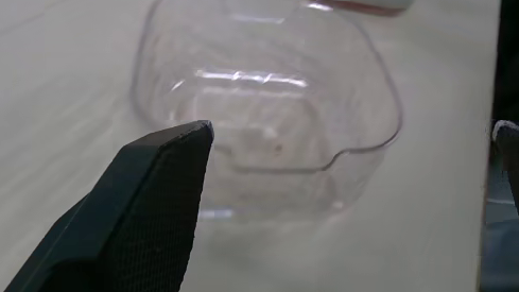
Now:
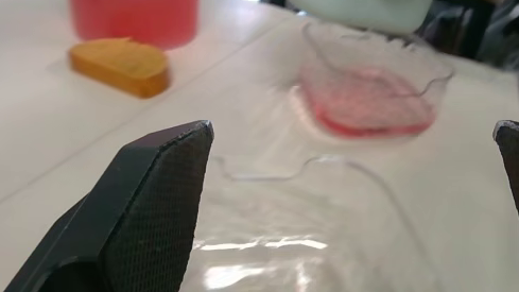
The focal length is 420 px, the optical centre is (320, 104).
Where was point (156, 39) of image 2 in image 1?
out of view
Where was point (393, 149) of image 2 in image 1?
[374, 24]
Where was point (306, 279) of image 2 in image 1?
[288, 109]
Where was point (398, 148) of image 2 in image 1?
[379, 23]
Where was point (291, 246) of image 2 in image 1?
[277, 83]
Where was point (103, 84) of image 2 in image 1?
out of view
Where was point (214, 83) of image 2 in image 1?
out of view
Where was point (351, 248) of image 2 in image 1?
[329, 93]
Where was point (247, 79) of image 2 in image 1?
out of view
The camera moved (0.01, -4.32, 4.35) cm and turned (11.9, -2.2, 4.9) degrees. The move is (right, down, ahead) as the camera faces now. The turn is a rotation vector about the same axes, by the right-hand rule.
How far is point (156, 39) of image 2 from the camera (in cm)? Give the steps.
Same point in image 1: out of view, so can't triangulate
Depth by eye ≈ 52.2 cm
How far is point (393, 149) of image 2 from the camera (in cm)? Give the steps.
Same point in image 1: (374, 24)
Lens distortion: small
Without the rotation = (374, 24) rotated by (-11.9, 2.2, -4.9) degrees = (386, 107)
Disparity in y = 107 - 149 = -42 px
Pixels from centre = 107 - 104 = 3 px
Depth = (focal length × move down - pixels from centre × move ahead) / disparity = (420 × (-4.32) - 3 × 4.35) / (-42) = (-1814.4 - 13.05) / (-42) = -1827.45 / (-42) = 43.5 cm
